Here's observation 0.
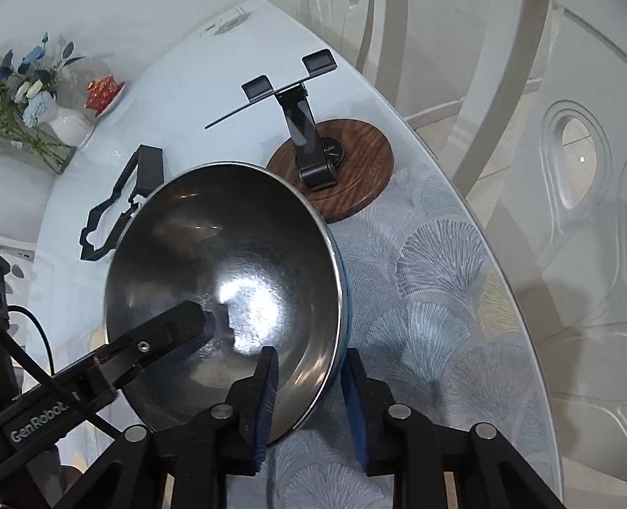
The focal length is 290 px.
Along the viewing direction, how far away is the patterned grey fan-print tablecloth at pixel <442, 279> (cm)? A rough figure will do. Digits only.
13
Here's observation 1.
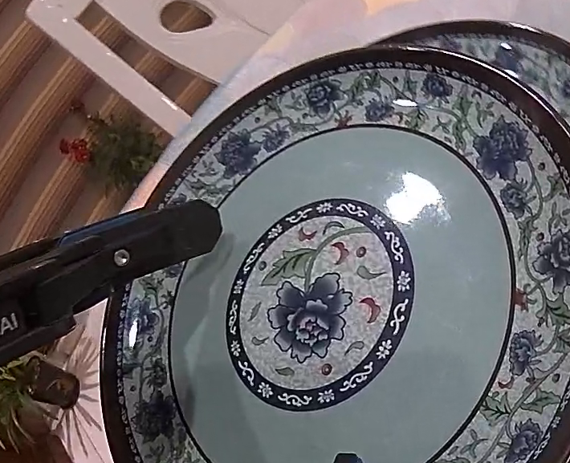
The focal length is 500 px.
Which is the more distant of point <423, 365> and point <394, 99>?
point <394, 99>
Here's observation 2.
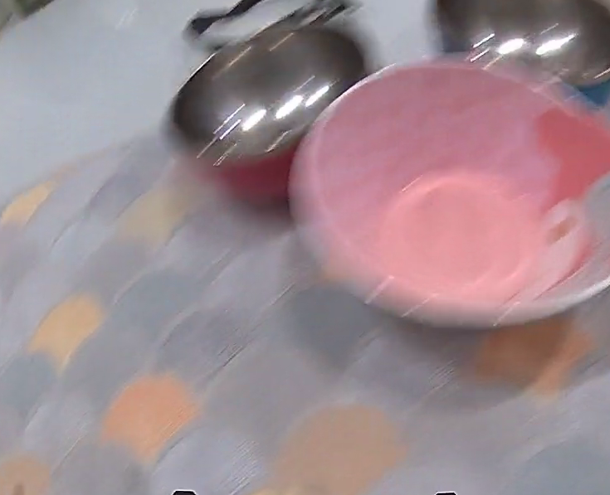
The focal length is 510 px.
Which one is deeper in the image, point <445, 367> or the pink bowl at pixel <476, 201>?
pink bowl at pixel <476, 201>
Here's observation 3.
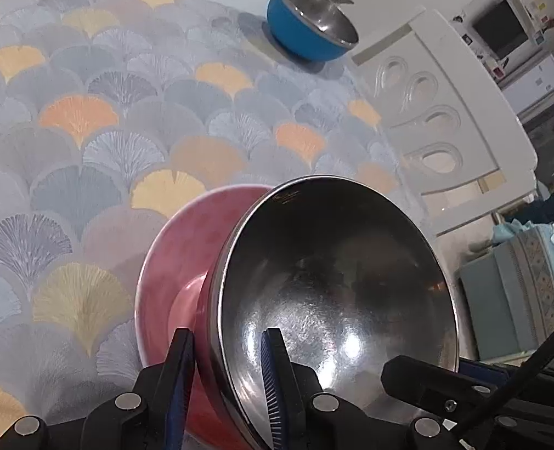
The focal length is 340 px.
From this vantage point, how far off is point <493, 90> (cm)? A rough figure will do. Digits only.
39
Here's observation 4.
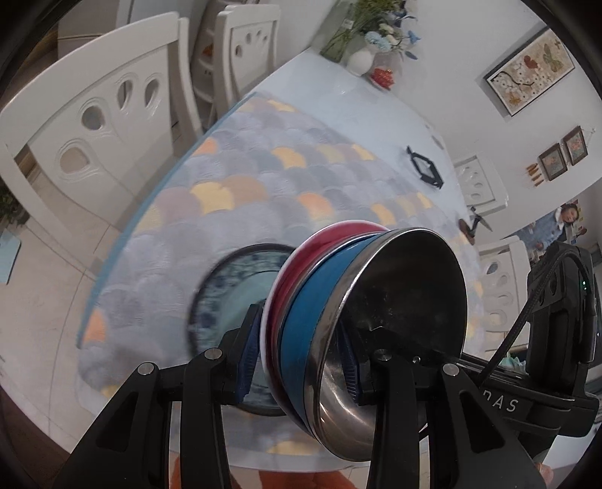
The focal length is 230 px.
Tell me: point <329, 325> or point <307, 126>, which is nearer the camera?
point <329, 325>
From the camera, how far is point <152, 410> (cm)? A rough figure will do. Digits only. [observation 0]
10
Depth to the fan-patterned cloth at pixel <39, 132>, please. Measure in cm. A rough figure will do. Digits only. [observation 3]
18
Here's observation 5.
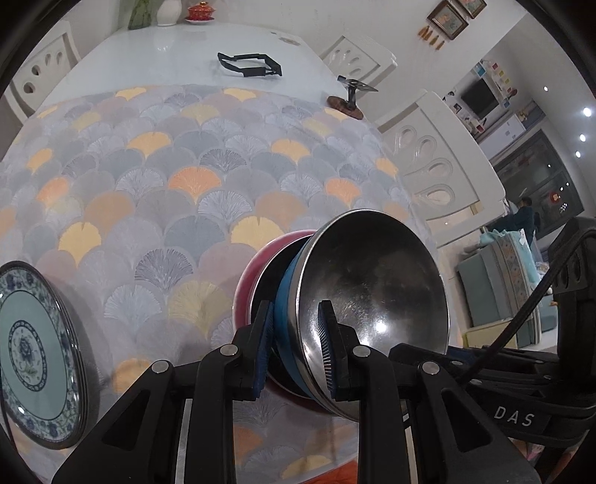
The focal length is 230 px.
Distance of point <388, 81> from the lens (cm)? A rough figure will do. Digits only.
97
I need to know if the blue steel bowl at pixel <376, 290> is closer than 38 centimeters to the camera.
yes
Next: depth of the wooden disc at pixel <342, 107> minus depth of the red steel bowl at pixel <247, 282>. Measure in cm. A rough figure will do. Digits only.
28
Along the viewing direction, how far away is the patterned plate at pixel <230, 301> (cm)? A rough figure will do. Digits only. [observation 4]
22
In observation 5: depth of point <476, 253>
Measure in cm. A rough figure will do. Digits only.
143
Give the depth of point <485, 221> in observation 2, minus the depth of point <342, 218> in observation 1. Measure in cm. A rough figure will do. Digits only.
11
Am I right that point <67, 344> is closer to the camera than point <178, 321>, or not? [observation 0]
no
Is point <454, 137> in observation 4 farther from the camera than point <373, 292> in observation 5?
yes
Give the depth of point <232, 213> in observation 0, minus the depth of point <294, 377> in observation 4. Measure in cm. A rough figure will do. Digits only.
4
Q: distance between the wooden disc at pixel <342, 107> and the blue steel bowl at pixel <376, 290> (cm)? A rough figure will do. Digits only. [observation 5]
43
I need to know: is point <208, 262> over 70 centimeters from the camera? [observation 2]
no
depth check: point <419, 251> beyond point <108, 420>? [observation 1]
no
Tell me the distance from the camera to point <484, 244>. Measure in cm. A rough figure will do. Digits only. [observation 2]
25
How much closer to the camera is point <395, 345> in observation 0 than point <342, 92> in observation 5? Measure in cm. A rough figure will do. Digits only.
37
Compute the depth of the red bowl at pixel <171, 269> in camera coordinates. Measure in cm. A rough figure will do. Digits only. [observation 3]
14
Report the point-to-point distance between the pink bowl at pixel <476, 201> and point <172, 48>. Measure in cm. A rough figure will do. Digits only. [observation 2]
36
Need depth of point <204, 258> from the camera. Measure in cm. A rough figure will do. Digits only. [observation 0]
14
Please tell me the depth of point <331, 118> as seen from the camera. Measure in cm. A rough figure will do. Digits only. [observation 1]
15
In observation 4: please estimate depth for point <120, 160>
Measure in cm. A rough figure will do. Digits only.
26
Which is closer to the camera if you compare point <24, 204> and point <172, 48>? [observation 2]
point <24, 204>
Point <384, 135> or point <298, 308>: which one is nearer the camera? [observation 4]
point <298, 308>
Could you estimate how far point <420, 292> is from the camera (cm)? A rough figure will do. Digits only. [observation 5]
15
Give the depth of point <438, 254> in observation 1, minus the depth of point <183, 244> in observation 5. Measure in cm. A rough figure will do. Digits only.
-8
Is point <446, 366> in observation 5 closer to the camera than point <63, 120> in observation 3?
yes
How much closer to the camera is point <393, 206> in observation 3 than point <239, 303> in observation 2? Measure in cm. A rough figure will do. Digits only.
12
